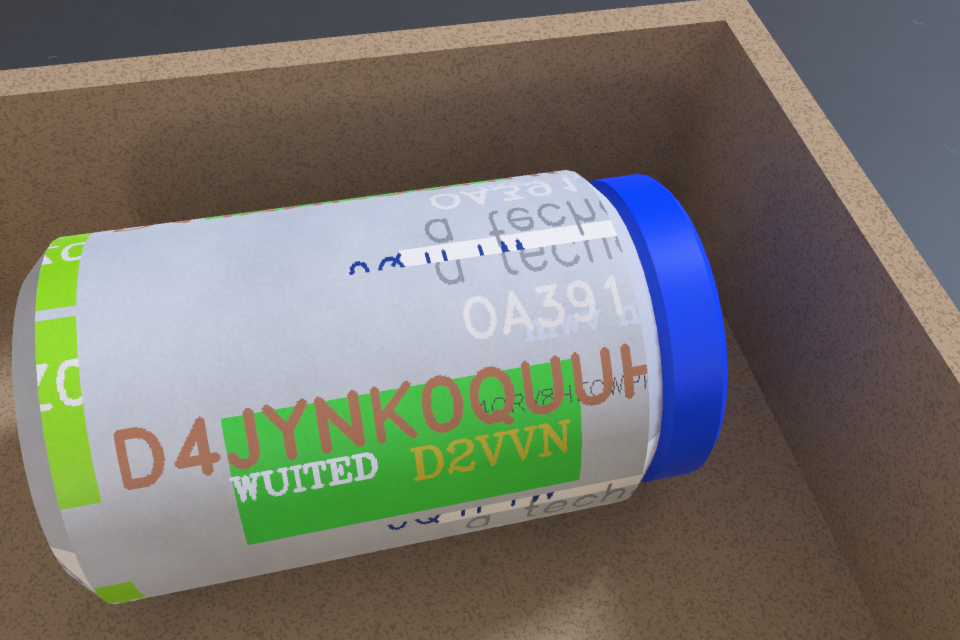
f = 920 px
<question>Pick the nearer of the jar at (x=360, y=375) and the spot at (x=785, y=129).
a. the spot at (x=785, y=129)
b. the jar at (x=360, y=375)</question>
<answer>b</answer>
<question>In this picture, how far from the camera is the spot at (x=719, y=188)?
a. 15.2cm
b. 27.3cm
c. 49.2cm
d. 8.4cm</question>
<answer>b</answer>
<question>How far does the camera sit from the spot at (x=424, y=562)?
a. 6.7cm
b. 23.1cm
c. 12.4cm</question>
<answer>b</answer>
<question>Camera distance of the spot at (x=870, y=389)?
a. 21.4cm
b. 11.4cm
c. 40.4cm</question>
<answer>a</answer>
<question>camera to the spot at (x=748, y=327) distance pls
a. 5.2cm
b. 26.9cm
c. 9.0cm
d. 15.5cm</question>
<answer>b</answer>
<question>does the camera sit more than 60cm from the spot at (x=352, y=185)
a. No
b. Yes</question>
<answer>a</answer>
<question>Calculate the distance from the spot at (x=748, y=327) to the jar at (x=360, y=375).
a. 13.8cm
b. 8.1cm</question>
<answer>a</answer>
<question>Could you estimate how far the spot at (x=445, y=509) is from the camera?
a. 19.1cm
b. 35.3cm</question>
<answer>a</answer>
